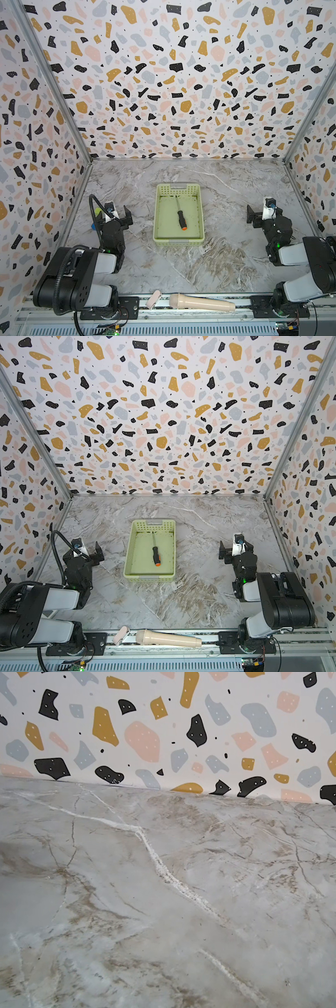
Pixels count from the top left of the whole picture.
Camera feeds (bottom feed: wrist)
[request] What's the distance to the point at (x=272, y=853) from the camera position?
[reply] 32 centimetres.
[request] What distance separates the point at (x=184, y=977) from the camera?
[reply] 21 centimetres.
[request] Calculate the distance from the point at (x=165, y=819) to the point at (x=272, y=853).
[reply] 16 centimetres.
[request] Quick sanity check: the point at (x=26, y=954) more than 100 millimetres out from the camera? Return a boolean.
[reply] True
